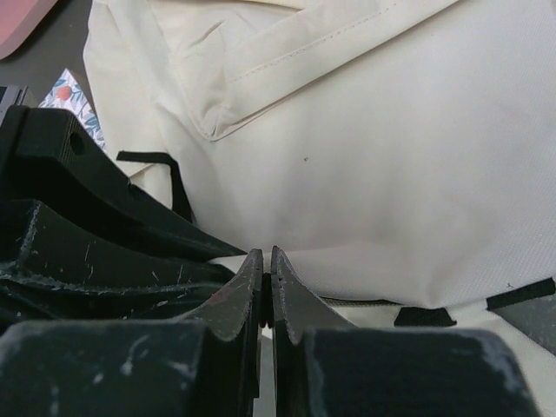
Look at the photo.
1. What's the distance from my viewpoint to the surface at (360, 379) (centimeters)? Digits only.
3.1
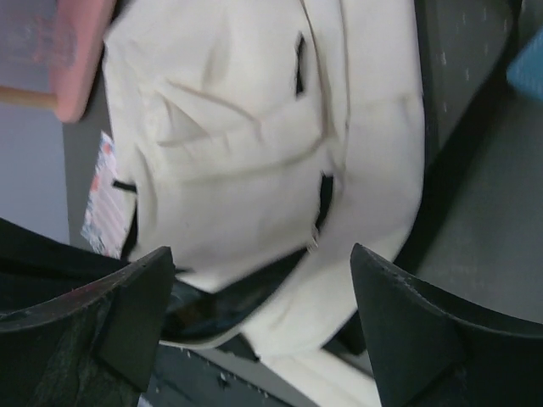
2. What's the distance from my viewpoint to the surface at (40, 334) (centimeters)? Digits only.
6.0
